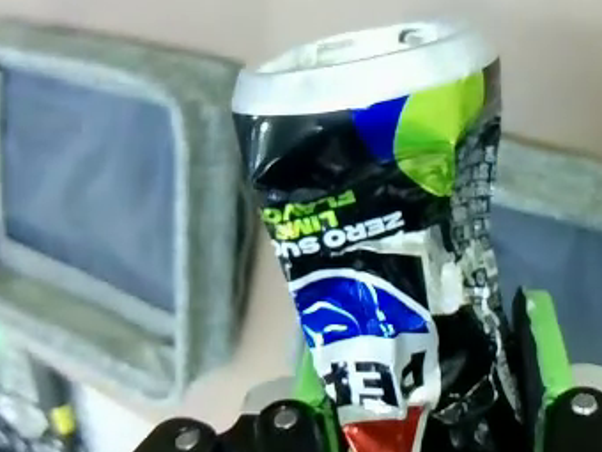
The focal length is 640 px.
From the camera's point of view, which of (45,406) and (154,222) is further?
(45,406)

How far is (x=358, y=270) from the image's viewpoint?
10.6cm

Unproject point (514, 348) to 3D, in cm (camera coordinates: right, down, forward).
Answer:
(4.2, 2.5, 12.4)

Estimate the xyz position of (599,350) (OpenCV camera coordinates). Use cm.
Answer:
(17.2, 7.6, 34.8)

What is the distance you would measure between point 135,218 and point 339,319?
1.276 feet

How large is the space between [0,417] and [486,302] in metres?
0.96

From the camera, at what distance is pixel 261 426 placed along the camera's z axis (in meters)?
0.11

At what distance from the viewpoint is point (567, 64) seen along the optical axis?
316mm

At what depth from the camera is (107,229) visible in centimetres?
49.3

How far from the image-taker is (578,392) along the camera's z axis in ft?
0.33

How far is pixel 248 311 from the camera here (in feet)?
1.50

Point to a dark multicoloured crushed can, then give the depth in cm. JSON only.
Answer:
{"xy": [376, 243], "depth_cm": 10.4}

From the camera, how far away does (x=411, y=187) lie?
0.327 ft

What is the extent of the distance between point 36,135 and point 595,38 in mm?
423

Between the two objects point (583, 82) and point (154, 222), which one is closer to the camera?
point (583, 82)

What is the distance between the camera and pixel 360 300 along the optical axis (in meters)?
0.11

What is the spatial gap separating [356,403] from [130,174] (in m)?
0.38

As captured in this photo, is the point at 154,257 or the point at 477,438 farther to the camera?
the point at 154,257
